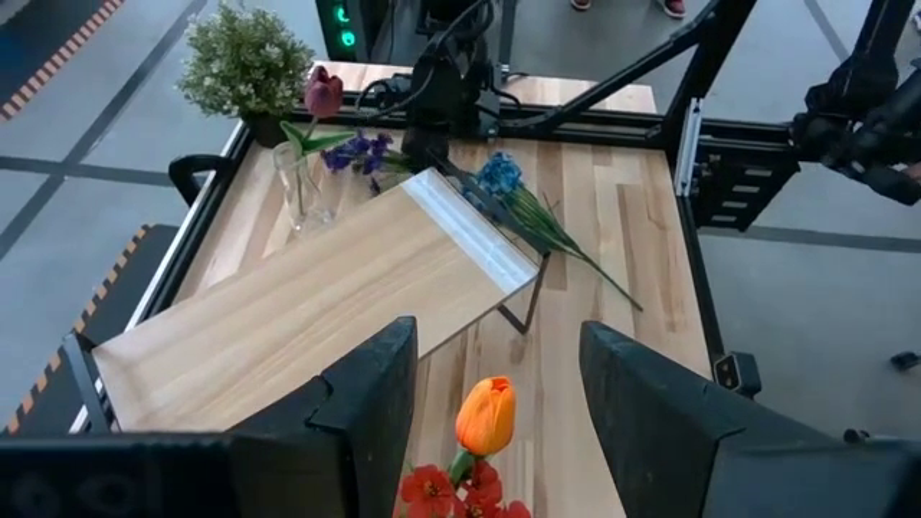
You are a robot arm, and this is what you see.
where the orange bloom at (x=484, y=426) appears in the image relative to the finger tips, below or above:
below
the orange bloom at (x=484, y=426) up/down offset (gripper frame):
down by 138 mm
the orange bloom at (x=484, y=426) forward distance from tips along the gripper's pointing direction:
140 mm
